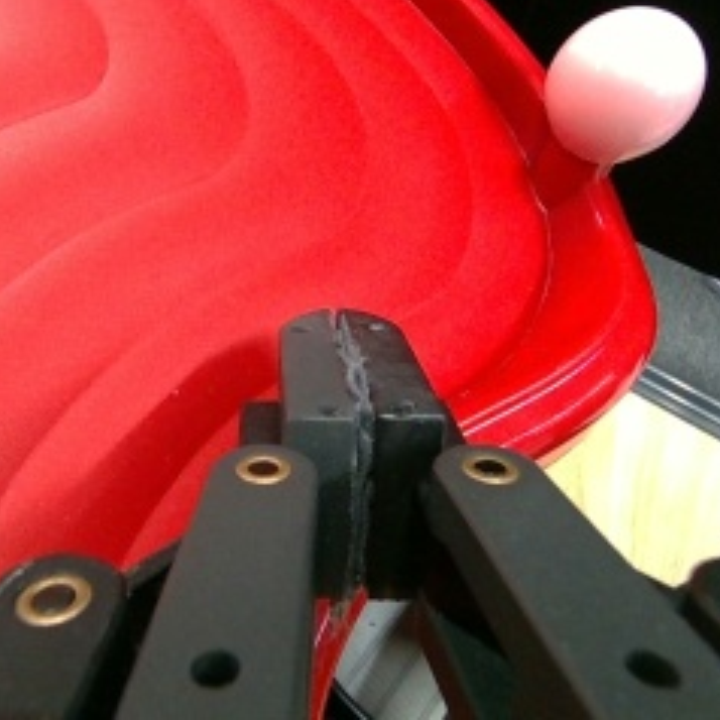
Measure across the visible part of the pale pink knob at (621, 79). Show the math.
Actual size ≈ 3.0 cm
Opposite edges: (574, 33), (673, 131)
Size in the image = √((673 - 574)² + (131 - 33)²) = 139 px
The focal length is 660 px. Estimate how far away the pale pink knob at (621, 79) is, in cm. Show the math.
Depth = focal length · actual size / size in the image = 660 · 3.0 / 139 = 14.2 cm
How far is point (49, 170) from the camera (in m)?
0.104
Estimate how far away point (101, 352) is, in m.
0.100
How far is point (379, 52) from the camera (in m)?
0.149
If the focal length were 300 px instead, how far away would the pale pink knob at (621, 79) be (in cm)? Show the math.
Depth = focal length · actual size / size in the image = 300 · 3.0 / 139 = 6.5 cm
